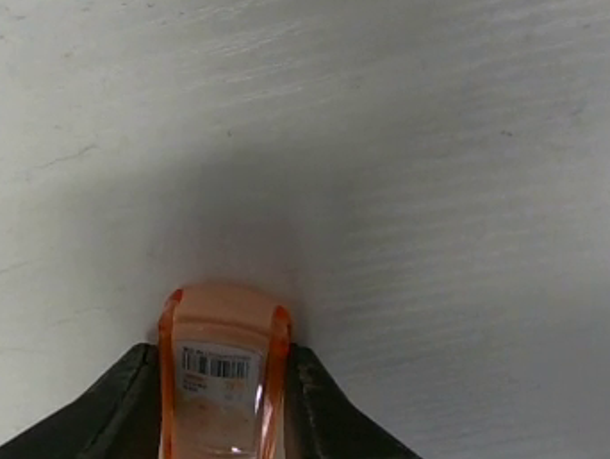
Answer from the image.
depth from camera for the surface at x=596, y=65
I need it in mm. Estimated at 118 millimetres.
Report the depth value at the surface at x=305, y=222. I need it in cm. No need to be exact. Its depth is about 13 centimetres.
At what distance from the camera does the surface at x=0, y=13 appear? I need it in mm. Its depth is about 116 millimetres.
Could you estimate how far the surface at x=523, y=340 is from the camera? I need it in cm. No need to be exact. Maybe 14 centimetres.
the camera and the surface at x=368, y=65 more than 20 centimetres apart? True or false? false
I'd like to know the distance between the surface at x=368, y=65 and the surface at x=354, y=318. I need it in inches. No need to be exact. Best guess: 2 inches.
